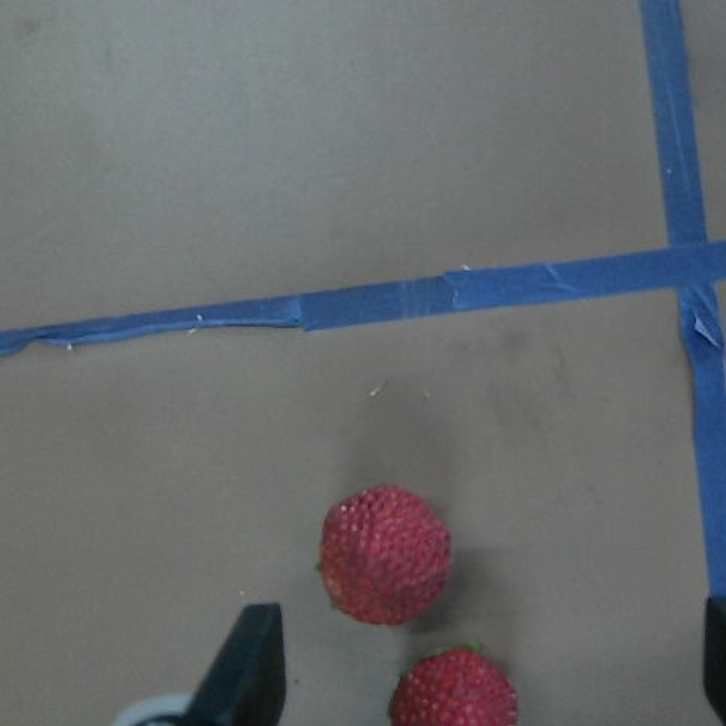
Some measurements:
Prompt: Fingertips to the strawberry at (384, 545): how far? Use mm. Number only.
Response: 30

